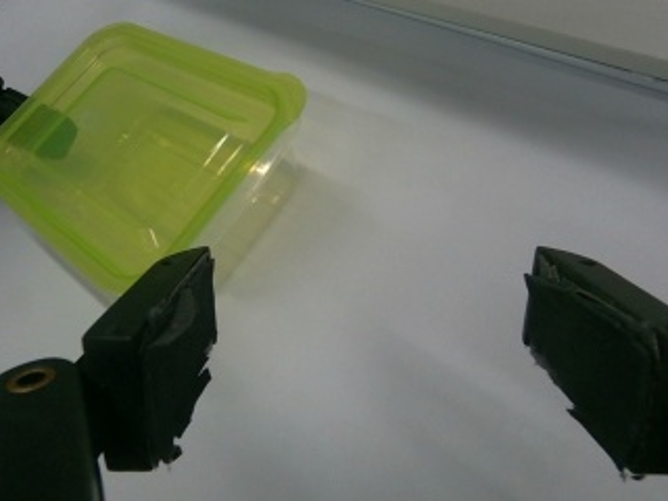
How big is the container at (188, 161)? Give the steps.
True size ≈ 12.1 cm
Edges: (62, 255), (243, 64)
Size in the image = √((243 − 62)² + (255 − 64)²) = 263 px
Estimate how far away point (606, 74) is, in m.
0.202
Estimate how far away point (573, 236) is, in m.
0.177
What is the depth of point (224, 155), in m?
0.233
